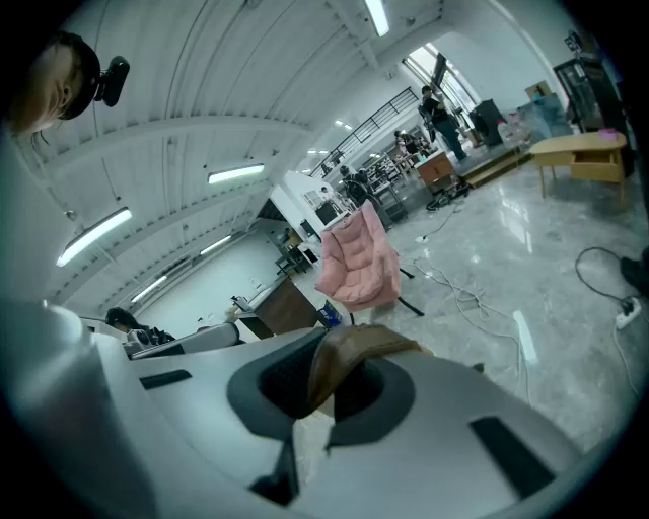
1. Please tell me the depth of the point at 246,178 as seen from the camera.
The depth of the point at 246,178 is 10.4 ft.
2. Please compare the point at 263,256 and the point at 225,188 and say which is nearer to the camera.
Comparing the point at 263,256 with the point at 225,188, the nearer to the camera is the point at 225,188.
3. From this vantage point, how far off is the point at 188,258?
In this image, the depth of the point at 188,258 is roughly 12.1 ft.
